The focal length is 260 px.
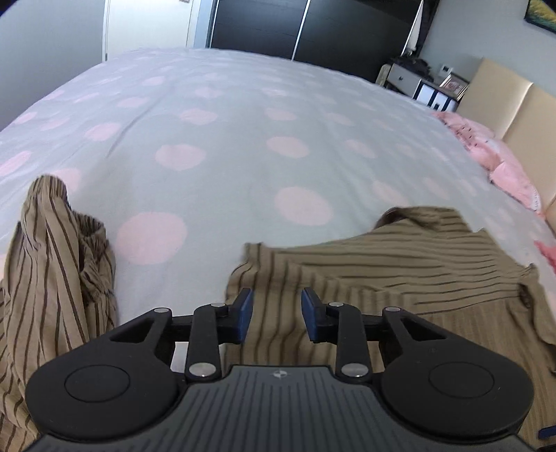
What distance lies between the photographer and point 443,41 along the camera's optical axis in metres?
1.247

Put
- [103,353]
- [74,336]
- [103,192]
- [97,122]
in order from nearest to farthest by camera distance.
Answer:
[103,353]
[74,336]
[103,192]
[97,122]

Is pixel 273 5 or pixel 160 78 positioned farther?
pixel 273 5

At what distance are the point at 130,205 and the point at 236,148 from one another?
0.575ft

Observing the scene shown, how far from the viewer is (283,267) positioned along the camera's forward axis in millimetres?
204

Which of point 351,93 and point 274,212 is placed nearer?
point 274,212

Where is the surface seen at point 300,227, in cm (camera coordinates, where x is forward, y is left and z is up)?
(27.8, -2.4, 0.0)

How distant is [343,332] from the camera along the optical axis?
0.077m

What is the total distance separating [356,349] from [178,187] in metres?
0.262

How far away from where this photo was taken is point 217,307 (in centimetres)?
9.4

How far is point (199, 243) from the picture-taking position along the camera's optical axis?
23.3cm

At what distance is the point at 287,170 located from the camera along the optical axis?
1.138 feet

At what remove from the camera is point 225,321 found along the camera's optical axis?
0.090 m

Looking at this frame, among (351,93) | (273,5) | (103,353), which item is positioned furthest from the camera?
(273,5)

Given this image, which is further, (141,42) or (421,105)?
(141,42)

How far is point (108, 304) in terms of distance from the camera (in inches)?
6.18

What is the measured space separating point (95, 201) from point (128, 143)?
125mm

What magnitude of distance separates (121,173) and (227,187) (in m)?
0.136

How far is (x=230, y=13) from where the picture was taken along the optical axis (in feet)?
4.435

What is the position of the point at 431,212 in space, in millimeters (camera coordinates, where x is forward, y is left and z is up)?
(315, -214, 20)

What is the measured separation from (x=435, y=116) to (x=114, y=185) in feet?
4.323

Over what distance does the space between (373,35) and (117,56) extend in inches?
69.12

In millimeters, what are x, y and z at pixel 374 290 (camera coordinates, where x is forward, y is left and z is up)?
(213, -86, -57)
